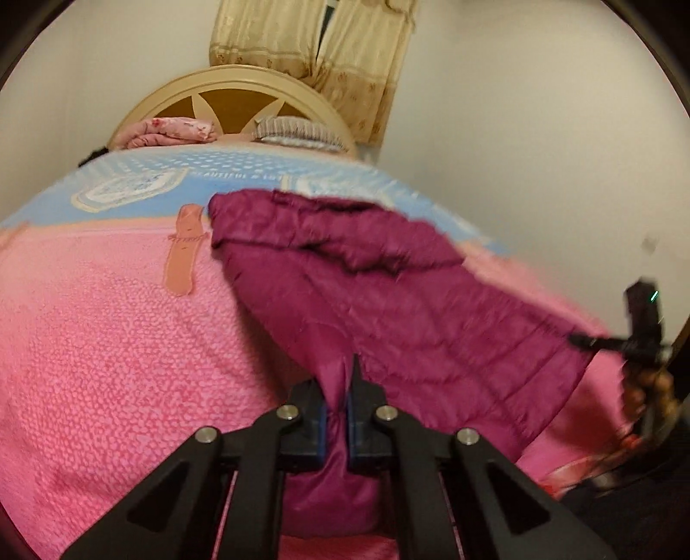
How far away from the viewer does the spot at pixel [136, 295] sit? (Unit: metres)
0.227 m
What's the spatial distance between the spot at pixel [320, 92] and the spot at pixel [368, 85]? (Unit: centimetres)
38.0 cm
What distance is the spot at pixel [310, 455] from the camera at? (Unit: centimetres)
6.8 cm
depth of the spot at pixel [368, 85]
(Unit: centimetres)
154.8 cm
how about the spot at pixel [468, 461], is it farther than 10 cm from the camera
No
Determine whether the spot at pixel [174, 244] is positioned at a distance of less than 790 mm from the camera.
Yes
